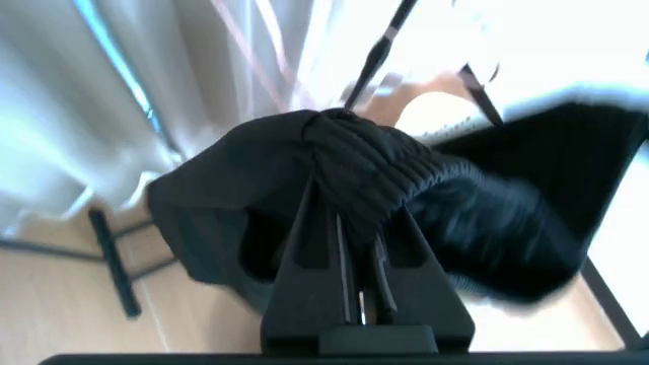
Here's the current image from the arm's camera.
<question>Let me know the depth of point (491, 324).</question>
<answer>Measured from the camera, point (491, 324) is 1344 millimetres away.</answer>
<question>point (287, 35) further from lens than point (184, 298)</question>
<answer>no</answer>
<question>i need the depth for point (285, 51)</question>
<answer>The distance from the camera to point (285, 51) is 875 millimetres.</answer>
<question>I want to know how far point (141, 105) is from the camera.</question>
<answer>Point (141, 105) has a depth from the camera of 754 millimetres.</answer>
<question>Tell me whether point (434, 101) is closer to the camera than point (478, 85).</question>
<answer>yes</answer>
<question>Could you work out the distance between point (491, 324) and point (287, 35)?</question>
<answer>As the crow flies, point (491, 324) to point (287, 35) is 1340 millimetres.</answer>
